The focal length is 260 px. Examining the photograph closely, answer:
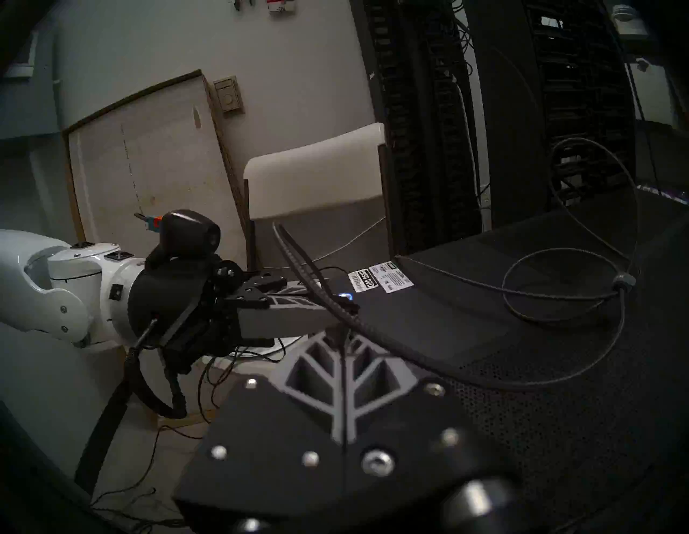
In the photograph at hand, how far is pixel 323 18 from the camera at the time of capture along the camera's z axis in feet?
2.81

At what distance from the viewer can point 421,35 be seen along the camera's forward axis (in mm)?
806

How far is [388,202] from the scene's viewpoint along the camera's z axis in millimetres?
681

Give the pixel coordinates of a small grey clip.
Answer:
(624, 280)

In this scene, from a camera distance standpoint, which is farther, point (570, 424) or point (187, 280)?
point (187, 280)

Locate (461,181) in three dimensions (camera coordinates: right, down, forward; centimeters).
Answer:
(49.1, -32.6, 102.7)

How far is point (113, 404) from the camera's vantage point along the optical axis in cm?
96.6

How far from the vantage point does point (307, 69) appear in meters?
0.91

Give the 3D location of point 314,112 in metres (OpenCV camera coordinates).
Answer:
(-0.101, -0.575, 0.972)

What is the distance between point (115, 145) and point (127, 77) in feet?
0.97

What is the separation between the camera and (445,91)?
0.90 meters

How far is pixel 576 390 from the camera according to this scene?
121 millimetres

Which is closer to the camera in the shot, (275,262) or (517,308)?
(517,308)

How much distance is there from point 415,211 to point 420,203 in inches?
1.45

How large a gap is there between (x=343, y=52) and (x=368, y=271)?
1.01 m

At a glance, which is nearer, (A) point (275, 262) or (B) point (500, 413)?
(B) point (500, 413)

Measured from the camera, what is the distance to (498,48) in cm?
34.7

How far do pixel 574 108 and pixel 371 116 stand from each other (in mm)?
798
